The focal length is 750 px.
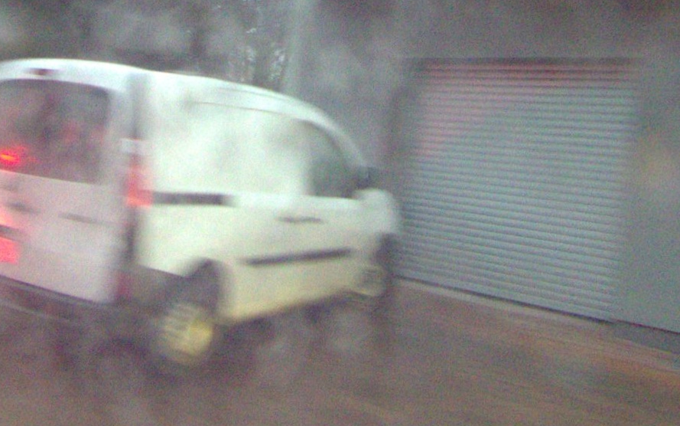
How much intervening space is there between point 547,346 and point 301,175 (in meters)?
2.57

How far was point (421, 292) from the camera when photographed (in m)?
8.06

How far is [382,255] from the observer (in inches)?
267

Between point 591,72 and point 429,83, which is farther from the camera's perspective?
point 429,83

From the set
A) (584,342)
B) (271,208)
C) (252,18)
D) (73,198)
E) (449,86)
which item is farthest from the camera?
(252,18)

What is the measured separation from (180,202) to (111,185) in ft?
1.33

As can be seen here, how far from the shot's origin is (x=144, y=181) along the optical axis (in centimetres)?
398

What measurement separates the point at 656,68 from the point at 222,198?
13.6 ft

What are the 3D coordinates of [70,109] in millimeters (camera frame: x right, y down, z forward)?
(-1562, -574, 4188)

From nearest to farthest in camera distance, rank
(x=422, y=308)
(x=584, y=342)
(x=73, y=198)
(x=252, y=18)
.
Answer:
(x=73, y=198), (x=584, y=342), (x=422, y=308), (x=252, y=18)

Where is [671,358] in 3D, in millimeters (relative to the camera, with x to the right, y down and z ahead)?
(2547, 1082, 6591)

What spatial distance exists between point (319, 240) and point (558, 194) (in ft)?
9.82

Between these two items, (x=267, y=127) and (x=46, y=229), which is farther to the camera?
(x=267, y=127)

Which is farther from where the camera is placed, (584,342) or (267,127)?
(584,342)

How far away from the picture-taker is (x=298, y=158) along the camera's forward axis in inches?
212

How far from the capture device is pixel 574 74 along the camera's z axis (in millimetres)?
7566

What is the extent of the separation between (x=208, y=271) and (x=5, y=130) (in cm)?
158

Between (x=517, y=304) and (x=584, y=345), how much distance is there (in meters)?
1.15

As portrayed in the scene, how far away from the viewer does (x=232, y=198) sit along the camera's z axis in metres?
4.69

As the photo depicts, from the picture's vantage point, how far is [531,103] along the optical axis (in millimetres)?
7772

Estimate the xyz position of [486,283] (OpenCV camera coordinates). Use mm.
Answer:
(1431, 667, 8041)

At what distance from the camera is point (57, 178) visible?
413 centimetres

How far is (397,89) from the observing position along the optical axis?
8257 mm
